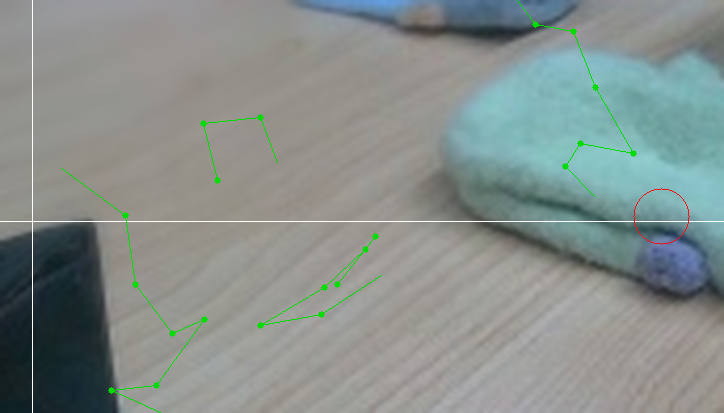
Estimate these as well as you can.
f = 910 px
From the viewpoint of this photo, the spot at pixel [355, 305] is 21.0 centimetres away.
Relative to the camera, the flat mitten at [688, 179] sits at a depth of 20.6 centimetres.
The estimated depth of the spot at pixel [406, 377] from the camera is 18.8 centimetres.
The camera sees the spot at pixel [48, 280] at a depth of 8.3 centimetres.
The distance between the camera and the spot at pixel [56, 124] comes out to 30.4 centimetres.
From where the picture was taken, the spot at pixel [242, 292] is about 21.8 centimetres away.
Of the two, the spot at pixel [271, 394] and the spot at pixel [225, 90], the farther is the spot at pixel [225, 90].
